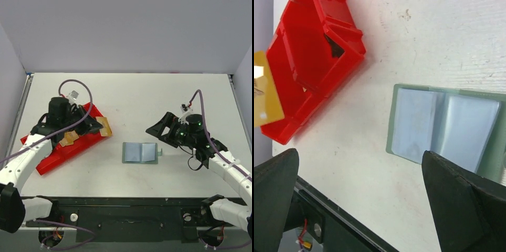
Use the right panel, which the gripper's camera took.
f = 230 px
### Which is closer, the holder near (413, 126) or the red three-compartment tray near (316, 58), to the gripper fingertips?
the holder

